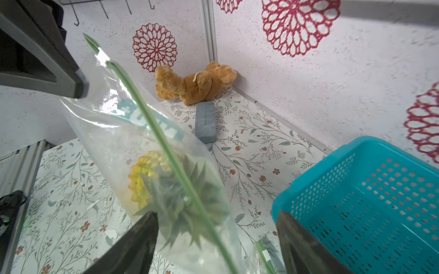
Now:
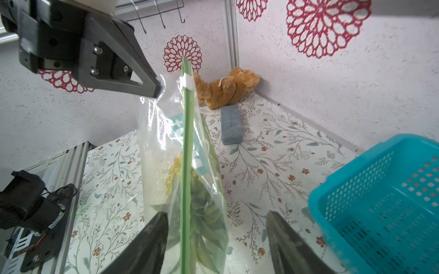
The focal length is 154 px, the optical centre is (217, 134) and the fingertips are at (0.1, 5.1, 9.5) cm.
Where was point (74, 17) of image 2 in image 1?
out of view
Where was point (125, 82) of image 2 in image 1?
[35, 77]
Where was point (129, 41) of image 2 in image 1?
[38, 23]
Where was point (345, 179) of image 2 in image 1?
[314, 180]
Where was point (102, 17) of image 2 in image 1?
out of view
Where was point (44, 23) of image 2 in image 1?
out of view
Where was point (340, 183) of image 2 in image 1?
[309, 183]
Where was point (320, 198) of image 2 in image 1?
[290, 198]
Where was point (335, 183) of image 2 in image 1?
[304, 184]
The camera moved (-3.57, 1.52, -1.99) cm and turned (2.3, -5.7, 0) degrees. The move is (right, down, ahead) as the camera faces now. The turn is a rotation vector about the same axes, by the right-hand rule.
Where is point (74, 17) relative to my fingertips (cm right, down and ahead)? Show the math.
Match in image 1: out of view, so can't triangulate
Estimated depth: about 12.6 cm
Right of the camera: about -11.8 cm
Down from the camera: about -9.0 cm
From the fingertips = (right, down, depth) - fingertips = (-11.8, -9.0, 12.6) - (0.1, 5.1, 9.5) = (-11.9, -14.1, 3.1) cm
Would closing now pinch that exact spot? no
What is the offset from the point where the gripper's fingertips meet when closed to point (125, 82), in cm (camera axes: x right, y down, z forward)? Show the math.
Match in image 1: (35, 77)
Lens distortion: small
With the camera's turn undone = (35, 77) rotated by (-2.3, 5.7, 0) degrees = (70, 89)
Parallax in x = 70 - 125 = -55 px
Pixels from centre = 70 - 217 = -147 px
Depth = (focal length * move right - pixels from centre * move ahead) / parallax = (154 * (-3.57) - (-147) * (-1.99)) / (-55) = (-549.78 - 292.53) / (-55) = -842.31 / (-55) = 15.3 cm
Right of the camera: about -9.2 cm
Down from the camera: about -4.8 cm
From the fingertips = (right, down, depth) - fingertips = (-9.2, -4.8, 15.3) - (0.1, 5.1, 9.5) = (-9.3, -9.9, 5.8) cm
Would closing now pinch that exact spot? no
